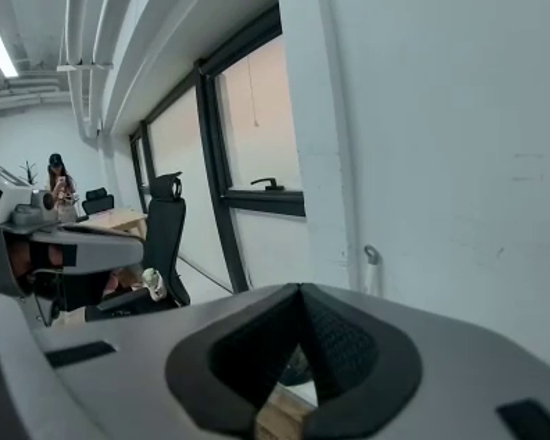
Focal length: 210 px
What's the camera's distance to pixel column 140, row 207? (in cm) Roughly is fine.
328 centimeters

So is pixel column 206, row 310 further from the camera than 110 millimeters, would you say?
Nope

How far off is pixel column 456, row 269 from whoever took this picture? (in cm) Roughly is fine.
33 centimeters

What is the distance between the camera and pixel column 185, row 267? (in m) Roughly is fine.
2.33 meters

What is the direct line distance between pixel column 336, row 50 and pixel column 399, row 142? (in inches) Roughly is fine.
9 inches

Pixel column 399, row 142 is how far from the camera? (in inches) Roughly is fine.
13 inches

